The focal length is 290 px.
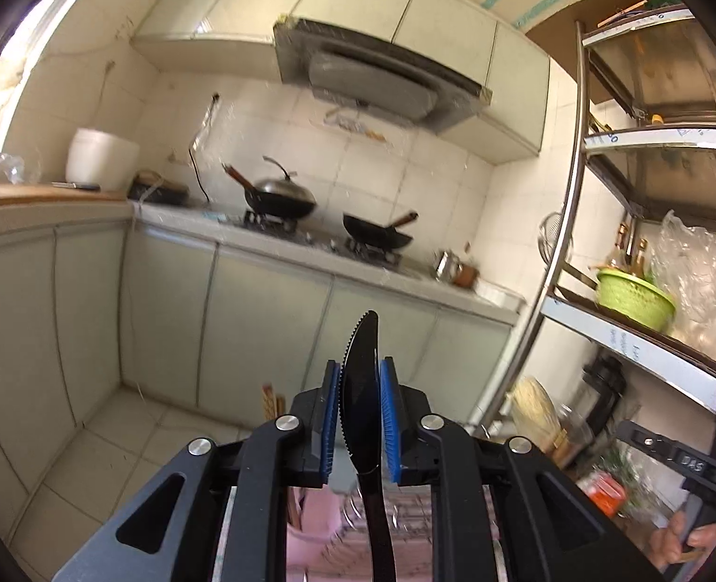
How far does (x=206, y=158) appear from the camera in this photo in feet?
4.000

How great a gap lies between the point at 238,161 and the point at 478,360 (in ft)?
4.724

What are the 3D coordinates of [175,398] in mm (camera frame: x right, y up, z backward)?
(-726, -426, -928)

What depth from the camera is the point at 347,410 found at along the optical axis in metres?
0.108

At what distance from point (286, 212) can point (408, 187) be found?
679 millimetres

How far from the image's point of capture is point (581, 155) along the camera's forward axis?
0.459 metres

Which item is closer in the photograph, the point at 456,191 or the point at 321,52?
the point at 321,52

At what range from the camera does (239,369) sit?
0.936 m

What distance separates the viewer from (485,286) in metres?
1.177

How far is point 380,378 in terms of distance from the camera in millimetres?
113

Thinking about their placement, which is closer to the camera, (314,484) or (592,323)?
(314,484)

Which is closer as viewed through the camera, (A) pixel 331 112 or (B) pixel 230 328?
(B) pixel 230 328

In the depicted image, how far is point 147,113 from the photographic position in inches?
42.02

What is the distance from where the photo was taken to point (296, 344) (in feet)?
3.105

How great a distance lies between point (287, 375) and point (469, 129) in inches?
52.68

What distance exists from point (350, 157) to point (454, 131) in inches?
21.90

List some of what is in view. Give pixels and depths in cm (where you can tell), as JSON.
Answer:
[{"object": "black plastic knife", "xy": [364, 388], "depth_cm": 11.2}, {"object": "kitchen counter", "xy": [307, 256], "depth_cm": 87.5}, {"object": "wire dish rack", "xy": [397, 520]}, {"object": "pink utensil cup", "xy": [312, 520], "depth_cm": 19.3}]

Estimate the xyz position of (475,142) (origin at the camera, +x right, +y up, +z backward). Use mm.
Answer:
(609, 771, -1277)
